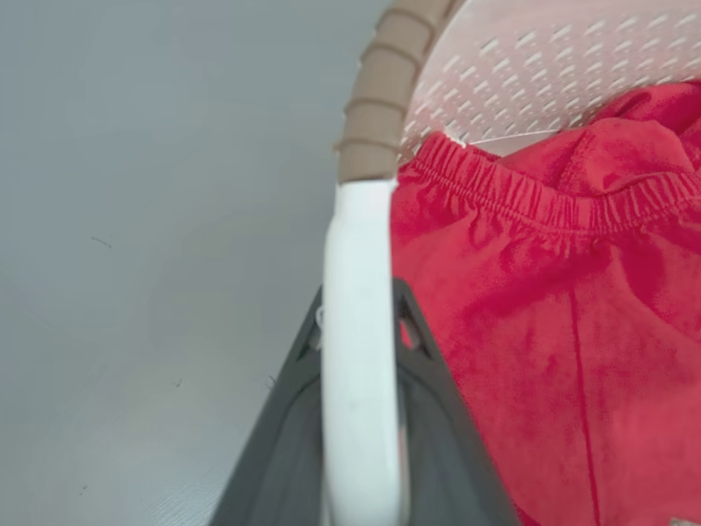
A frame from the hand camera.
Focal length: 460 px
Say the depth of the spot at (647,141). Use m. 0.153
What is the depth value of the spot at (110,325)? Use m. 0.228
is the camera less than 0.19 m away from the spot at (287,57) No
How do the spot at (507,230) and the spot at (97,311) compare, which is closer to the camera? spot at (507,230)
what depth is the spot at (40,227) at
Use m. 0.229
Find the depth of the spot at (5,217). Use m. 0.228
